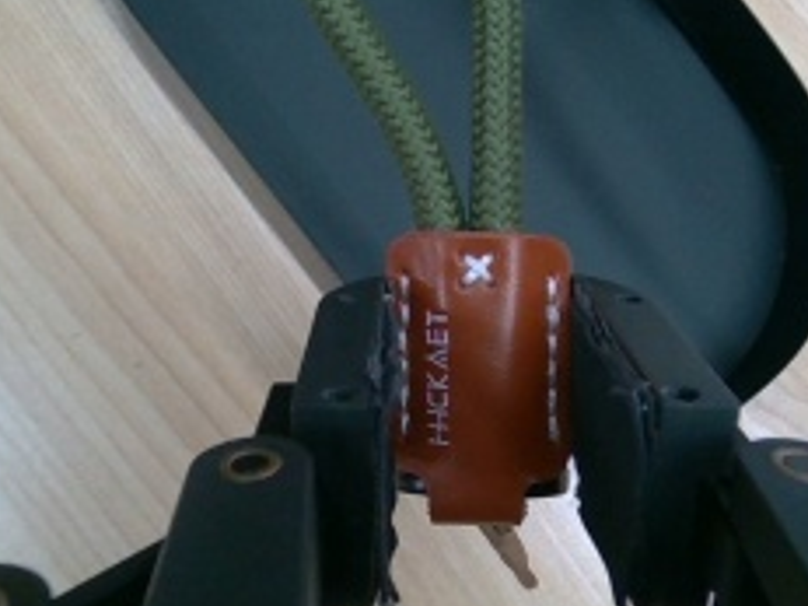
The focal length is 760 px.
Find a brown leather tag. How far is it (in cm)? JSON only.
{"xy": [480, 285], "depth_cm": 9.5}
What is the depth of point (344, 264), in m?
0.255
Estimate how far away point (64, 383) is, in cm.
24.6
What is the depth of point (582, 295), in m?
0.099
